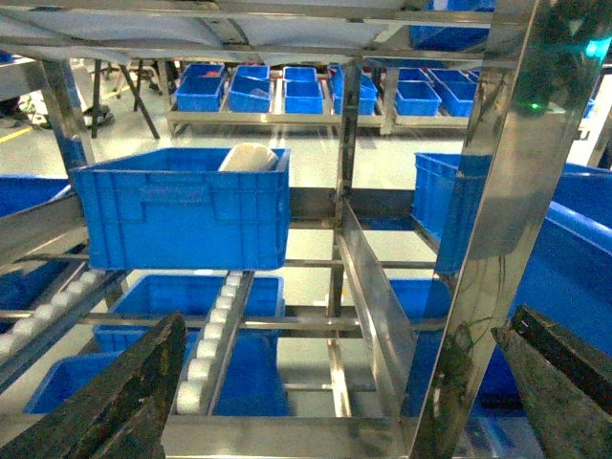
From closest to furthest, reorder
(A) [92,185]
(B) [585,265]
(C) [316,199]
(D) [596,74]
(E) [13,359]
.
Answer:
(D) [596,74] < (B) [585,265] < (E) [13,359] < (A) [92,185] < (C) [316,199]

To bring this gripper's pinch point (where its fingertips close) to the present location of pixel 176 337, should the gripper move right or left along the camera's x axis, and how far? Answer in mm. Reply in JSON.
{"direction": "left", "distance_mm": 42}

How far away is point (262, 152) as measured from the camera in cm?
91.1

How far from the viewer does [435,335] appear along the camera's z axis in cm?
26.3

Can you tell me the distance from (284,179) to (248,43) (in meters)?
0.217

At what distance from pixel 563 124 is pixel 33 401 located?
86.2cm

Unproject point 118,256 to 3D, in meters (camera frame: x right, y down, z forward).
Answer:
(-0.312, 0.028, 0.609)

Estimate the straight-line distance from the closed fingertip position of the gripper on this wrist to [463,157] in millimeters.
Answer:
154

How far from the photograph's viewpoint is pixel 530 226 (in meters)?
0.205

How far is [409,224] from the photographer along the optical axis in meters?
0.986

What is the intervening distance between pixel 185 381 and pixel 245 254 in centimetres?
25.0

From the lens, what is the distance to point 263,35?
0.526 metres

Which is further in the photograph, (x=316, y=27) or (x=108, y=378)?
(x=316, y=27)

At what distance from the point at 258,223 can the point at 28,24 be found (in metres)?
0.383

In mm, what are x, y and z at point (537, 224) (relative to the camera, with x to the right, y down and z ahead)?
(117, -8, 204)

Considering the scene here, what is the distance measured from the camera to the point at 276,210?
597 mm

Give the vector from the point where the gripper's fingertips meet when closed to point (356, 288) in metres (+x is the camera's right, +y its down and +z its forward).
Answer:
(0.064, 0.067, 0.606)

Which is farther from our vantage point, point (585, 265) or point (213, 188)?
point (213, 188)

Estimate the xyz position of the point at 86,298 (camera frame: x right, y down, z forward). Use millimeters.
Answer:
(-340, 89, 570)

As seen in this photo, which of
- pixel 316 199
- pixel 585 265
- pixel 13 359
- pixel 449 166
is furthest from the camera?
pixel 316 199

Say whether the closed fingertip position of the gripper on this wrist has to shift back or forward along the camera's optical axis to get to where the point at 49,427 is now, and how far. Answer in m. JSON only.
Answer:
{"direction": "back", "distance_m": 0.037}

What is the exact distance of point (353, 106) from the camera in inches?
36.07

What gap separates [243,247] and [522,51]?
499mm

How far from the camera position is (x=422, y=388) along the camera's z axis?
29.3cm

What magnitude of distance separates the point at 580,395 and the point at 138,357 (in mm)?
90

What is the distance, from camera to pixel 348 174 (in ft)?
3.256

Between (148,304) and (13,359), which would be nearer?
(13,359)
